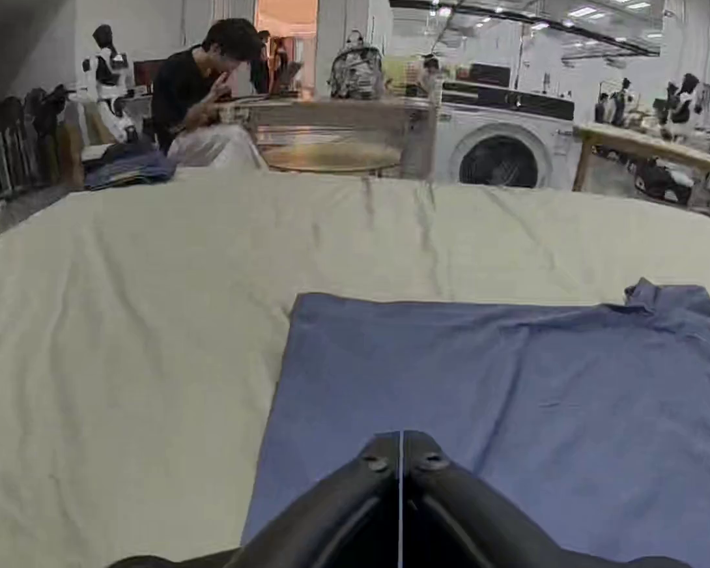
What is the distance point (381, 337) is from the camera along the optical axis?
393mm

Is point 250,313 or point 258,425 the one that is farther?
point 250,313

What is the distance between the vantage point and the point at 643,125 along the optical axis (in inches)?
187.25

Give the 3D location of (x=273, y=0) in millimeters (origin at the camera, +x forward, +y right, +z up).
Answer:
(5134, -1546, 4871)

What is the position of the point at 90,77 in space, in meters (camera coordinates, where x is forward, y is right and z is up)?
(2.558, -2.524, 1.864)

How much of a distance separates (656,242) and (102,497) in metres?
0.986

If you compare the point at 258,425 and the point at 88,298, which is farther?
the point at 88,298

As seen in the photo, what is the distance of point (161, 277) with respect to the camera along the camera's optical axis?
0.476 metres

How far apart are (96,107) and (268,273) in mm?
3760

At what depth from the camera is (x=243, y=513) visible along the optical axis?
0.737 feet

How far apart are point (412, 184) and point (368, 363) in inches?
25.66

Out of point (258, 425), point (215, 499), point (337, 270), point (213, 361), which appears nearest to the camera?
point (215, 499)

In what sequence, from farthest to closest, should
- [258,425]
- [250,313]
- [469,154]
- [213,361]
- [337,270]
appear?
[469,154] > [337,270] > [250,313] > [213,361] > [258,425]

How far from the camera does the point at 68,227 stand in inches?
24.16

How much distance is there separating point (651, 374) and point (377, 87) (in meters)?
1.579

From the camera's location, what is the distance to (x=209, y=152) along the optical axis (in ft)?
5.068

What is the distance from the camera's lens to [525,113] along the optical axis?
128.1 centimetres

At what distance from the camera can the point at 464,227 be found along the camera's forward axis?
655 mm

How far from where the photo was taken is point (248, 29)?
4.310ft

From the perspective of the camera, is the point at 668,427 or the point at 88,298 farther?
the point at 88,298

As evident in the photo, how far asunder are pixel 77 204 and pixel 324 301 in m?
0.726

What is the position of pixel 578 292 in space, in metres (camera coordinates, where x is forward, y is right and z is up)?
(0.469, 0.319, -0.014)

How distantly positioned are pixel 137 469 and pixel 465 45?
846.1 centimetres
